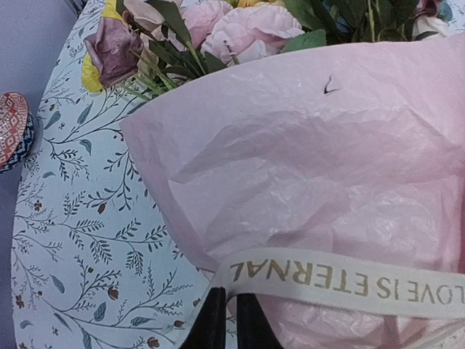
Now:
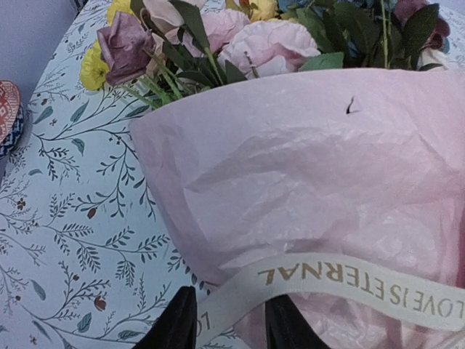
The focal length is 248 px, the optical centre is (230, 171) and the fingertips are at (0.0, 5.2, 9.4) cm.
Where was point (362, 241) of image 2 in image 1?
[355, 223]
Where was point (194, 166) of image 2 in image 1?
[175, 158]
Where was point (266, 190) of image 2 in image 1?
[247, 176]
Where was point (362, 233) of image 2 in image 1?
[355, 215]
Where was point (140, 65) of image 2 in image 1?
[129, 66]
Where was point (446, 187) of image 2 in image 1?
[447, 164]
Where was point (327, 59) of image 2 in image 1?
[309, 38]
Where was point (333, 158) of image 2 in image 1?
[314, 141]
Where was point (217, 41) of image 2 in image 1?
[200, 32]
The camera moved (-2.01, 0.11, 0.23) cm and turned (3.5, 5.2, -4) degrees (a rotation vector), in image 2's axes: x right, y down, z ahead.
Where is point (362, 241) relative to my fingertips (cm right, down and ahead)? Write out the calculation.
Match in image 1: (355, 223)
Lens distortion: too large to triangulate
Depth ~ 12.0 cm
Right of the camera ~ 7.3 cm
Down from the camera ~ 3.8 cm
Offset = (right, down, depth) - fingertips = (7.3, 3.8, 12.0) - (0.0, 5.2, 9.4) = (7.3, -1.4, 2.6) cm
Is that point where the fingertips would close? no
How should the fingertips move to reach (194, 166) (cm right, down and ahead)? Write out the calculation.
Match in image 1: (175, 158)
Lens distortion: small
Without the rotation = (175, 158) rotated by (-3.5, -5.2, 4) degrees = (152, 168)
Shift in x = 152 - 194 = -42 px
Pixels from centre = 152 - 230 = -78 px
Depth = (focal length * move right - pixels from centre * move ahead) / shift = (248 * (-2.01) - (-78) * 0.23) / (-42) = (-498.48 - (-17.94)) / (-42) = -480.54 / (-42) = 11.4 cm
Right of the camera = (x - centre x) * depth / focal length = (194 - 230) * 11.4 / 248 = -1.7 cm
Down from the camera = (y - centre y) * depth / focal length = (166 - 171) * 11.4 / 248 = -0.2 cm
Offset = (right, down, depth) - fingertips = (-1.7, -0.2, 11.4) - (0.0, 5.2, 9.4) = (-1.7, -5.4, 2.0) cm
Is that point where the fingertips would close? no
